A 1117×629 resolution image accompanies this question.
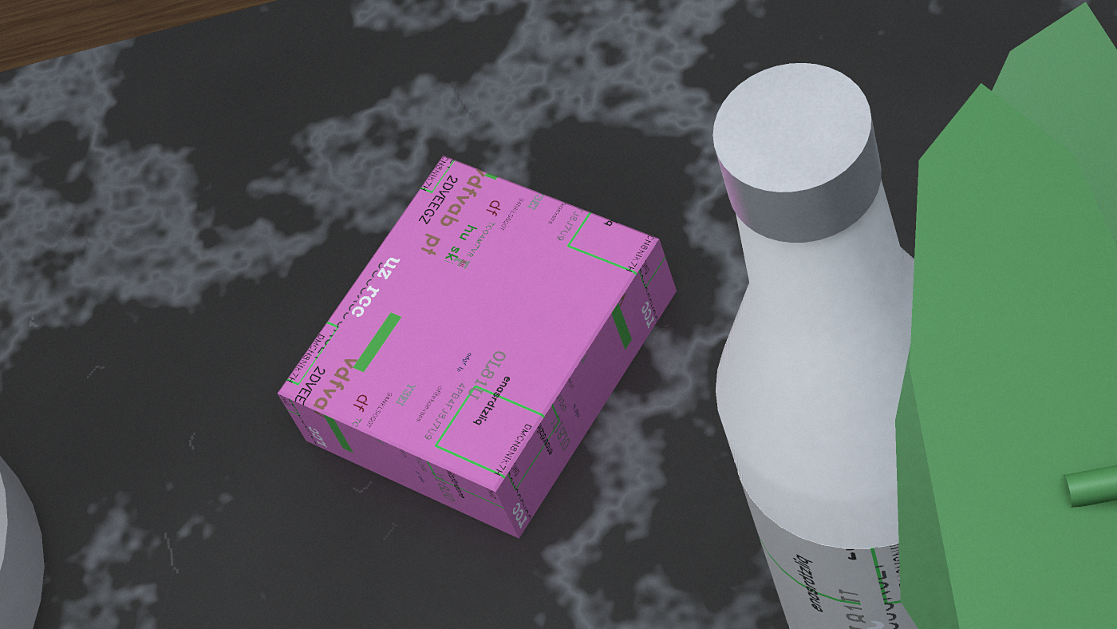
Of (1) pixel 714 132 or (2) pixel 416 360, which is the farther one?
(2) pixel 416 360

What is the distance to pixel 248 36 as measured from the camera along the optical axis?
32.92 inches

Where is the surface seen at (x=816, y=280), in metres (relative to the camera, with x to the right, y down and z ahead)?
(0.050, -0.007, 0.498)

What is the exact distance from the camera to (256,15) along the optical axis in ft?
2.757

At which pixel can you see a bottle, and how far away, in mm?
(816, 344), 516 mm

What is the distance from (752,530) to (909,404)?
314mm

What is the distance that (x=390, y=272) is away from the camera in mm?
736

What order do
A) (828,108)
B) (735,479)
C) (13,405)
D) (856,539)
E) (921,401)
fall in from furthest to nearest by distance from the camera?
(13,405) > (735,479) > (856,539) > (828,108) > (921,401)

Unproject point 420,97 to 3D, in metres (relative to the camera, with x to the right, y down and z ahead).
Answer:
(-0.043, -0.068, 0.807)

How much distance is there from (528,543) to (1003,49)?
0.209 m

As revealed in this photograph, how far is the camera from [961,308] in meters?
0.303

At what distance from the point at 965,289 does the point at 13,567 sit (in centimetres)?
46.4

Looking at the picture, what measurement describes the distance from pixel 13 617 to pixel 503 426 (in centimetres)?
14.9

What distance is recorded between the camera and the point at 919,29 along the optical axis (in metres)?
0.778

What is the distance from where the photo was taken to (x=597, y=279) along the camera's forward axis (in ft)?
2.359

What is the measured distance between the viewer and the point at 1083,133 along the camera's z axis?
39.4 centimetres

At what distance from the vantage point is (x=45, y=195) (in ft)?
2.686

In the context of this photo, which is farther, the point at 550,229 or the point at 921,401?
the point at 550,229
